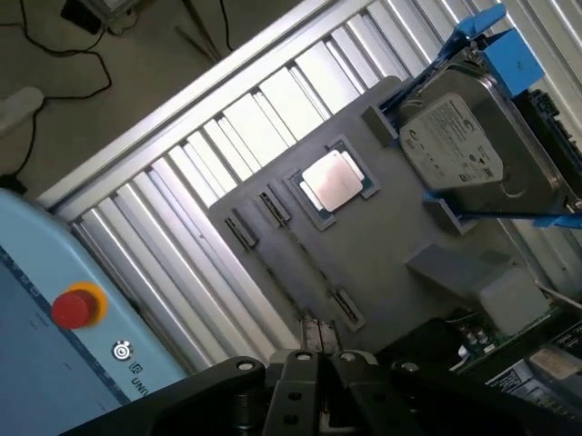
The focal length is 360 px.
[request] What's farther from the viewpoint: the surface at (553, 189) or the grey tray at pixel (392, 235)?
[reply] The grey tray at pixel (392, 235)
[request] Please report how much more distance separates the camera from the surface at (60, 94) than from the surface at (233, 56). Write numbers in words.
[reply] Eighty-six centimetres
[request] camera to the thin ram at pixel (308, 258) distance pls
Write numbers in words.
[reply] Thirty-two centimetres
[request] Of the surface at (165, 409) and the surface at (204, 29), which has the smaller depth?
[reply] The surface at (165, 409)
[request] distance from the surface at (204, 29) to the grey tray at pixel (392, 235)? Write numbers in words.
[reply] One hundred twelve centimetres
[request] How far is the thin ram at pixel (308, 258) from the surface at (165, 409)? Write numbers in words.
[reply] Twenty-four centimetres
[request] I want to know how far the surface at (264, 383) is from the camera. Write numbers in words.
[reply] Ten centimetres
